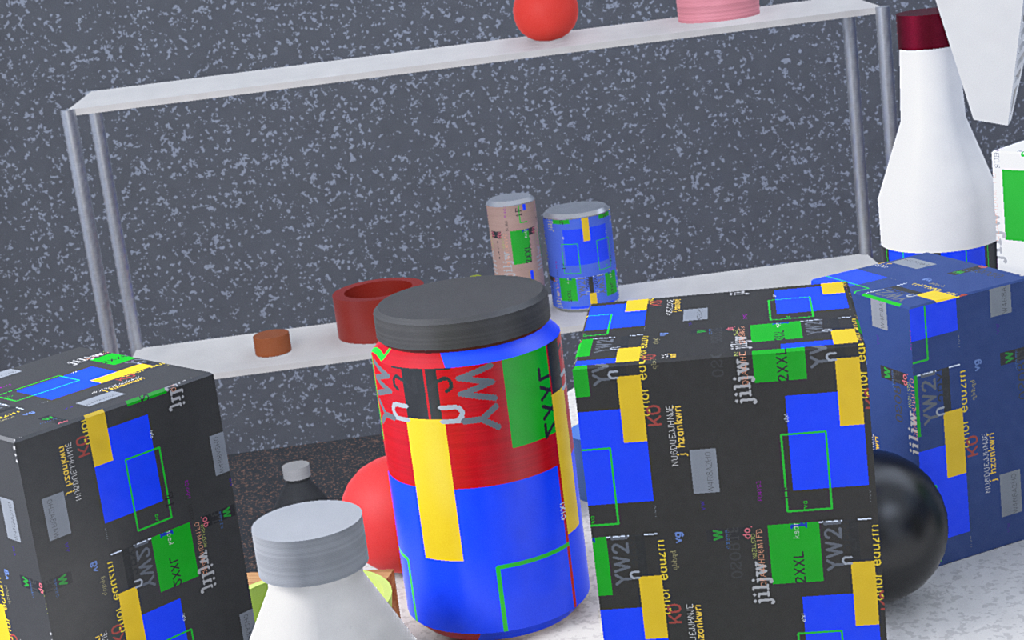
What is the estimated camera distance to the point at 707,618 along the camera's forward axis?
0.486 metres

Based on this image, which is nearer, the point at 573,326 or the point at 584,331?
the point at 584,331

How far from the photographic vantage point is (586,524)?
93.3 centimetres

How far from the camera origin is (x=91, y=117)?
6.641 ft

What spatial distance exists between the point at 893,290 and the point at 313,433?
288.8cm

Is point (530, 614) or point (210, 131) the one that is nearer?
point (530, 614)

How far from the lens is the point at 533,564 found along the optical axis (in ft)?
2.627

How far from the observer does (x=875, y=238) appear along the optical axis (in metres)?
3.624

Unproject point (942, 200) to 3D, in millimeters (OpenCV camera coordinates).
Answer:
(213, -59, 910)

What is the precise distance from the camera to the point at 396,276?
358.3 centimetres

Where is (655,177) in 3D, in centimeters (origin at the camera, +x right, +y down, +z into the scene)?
(27.8, -27.6, 356.7)

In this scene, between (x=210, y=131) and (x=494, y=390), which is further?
(x=210, y=131)

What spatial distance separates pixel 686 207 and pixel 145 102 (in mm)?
1849

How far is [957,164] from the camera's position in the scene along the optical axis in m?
0.912

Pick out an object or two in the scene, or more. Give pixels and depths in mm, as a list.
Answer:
- box (950, 386): 813 mm

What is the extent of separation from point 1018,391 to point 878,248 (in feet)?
9.343

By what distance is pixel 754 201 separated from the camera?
3.591 meters

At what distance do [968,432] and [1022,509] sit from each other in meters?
0.052
